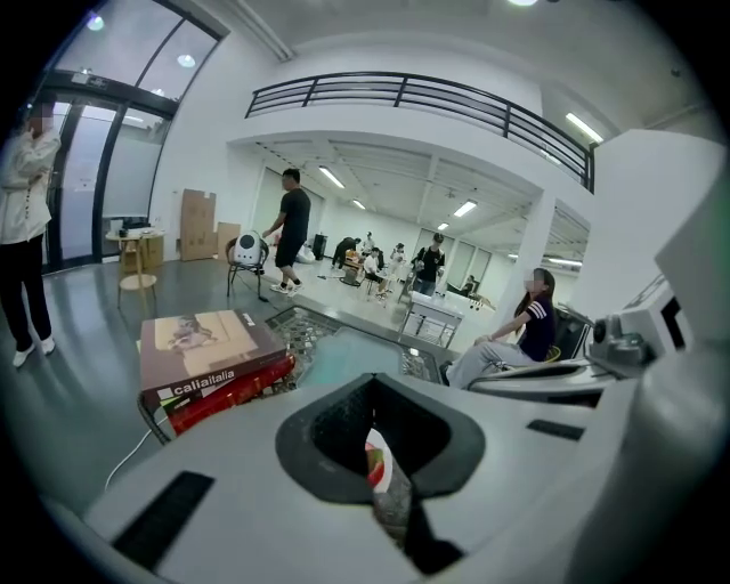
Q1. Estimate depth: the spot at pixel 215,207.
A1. 2.47 meters

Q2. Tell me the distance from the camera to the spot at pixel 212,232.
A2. 2.58 meters

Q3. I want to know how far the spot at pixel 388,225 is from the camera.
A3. 5.39 meters

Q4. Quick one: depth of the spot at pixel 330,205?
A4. 5.62 meters

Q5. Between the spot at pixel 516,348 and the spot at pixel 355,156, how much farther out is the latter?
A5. 1.88 meters

